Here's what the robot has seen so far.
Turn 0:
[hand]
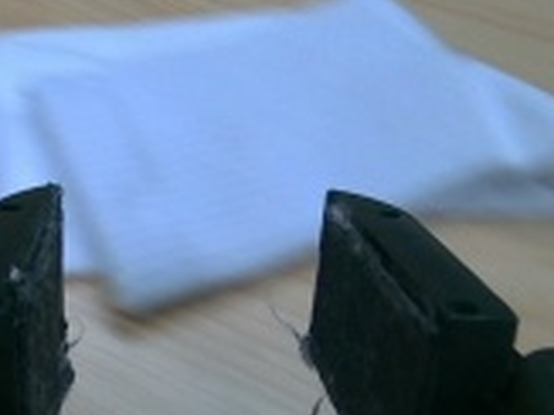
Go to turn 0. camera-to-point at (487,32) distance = 25.1 centimeters.
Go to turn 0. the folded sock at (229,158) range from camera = 18.0 centimeters.
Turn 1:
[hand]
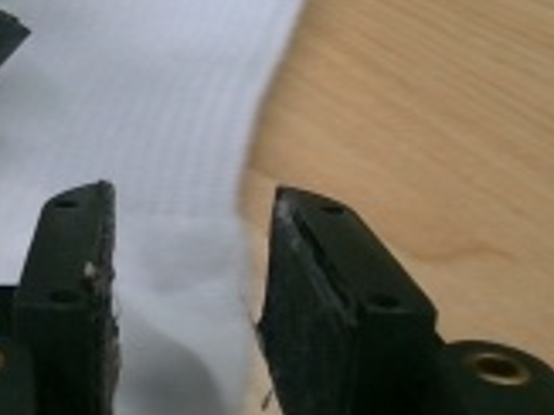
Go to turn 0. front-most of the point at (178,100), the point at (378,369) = The point at (378,369).
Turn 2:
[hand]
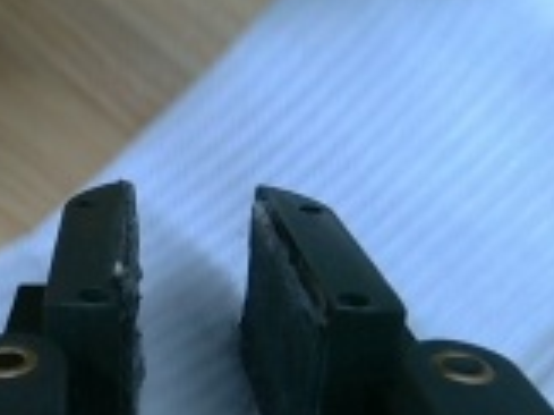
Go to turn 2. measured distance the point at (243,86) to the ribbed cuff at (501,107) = 4.1 centimeters.
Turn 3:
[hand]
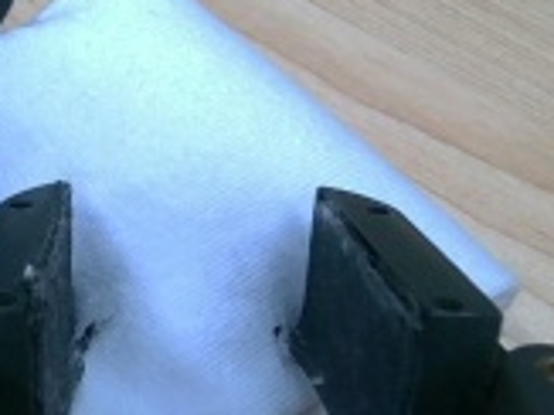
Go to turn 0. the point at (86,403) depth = 14.6 centimeters.
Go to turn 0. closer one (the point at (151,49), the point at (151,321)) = The point at (151,321).
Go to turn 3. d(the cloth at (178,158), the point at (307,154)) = 1.8 centimeters.
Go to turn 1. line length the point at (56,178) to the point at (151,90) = 3.2 centimeters.
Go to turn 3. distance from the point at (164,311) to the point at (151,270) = 0.6 centimeters.
